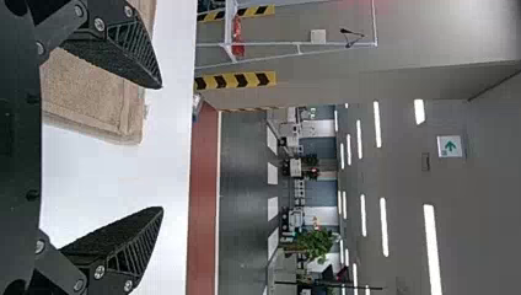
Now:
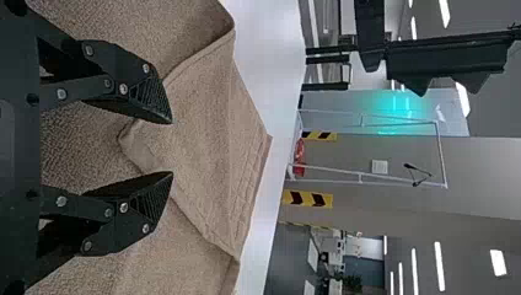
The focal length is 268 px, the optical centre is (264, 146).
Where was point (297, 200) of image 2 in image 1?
[243, 83]
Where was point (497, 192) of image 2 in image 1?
[419, 44]
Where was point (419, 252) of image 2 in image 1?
[363, 121]
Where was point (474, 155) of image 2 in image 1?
[404, 11]
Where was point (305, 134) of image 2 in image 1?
[241, 11]
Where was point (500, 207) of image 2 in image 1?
[420, 57]
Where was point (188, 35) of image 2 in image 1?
out of view
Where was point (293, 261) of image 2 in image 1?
[253, 147]
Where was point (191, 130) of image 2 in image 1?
out of view
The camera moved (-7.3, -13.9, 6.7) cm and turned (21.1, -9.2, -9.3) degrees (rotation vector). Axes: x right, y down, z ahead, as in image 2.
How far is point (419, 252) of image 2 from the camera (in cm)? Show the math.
Match in image 1: (363, 121)
Lens distortion: small
Corrected for the turn = (363, 121) rotated by (-21.1, 9.2, 9.3) degrees = (417, 246)
Shift in y = 246 − 252 = -6 px, too small to triangulate
Estimated depth ≈ 679.8 cm
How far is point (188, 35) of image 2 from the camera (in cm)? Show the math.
Match in image 1: out of view, so can't triangulate
Estimated depth ≈ 26.2 cm
